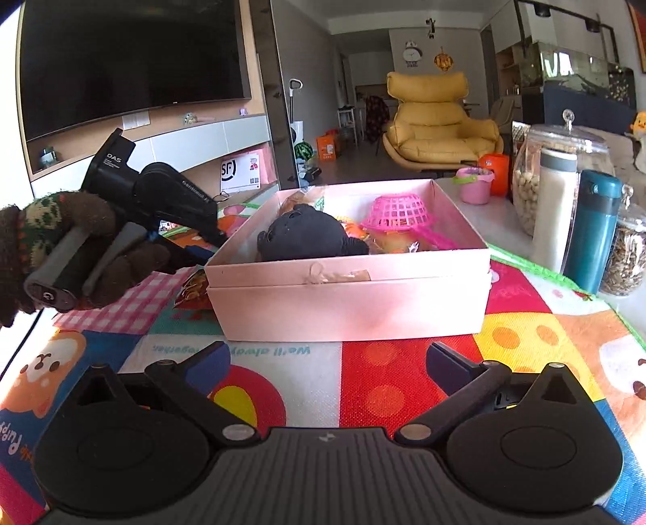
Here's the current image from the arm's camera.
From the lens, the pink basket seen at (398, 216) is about 283 mm away.
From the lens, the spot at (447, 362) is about 103 mm away.
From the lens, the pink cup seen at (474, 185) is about 734 mm away.
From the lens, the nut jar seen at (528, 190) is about 506 mm away.
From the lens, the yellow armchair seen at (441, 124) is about 1851 mm away.
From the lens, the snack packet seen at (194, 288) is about 280 mm away.
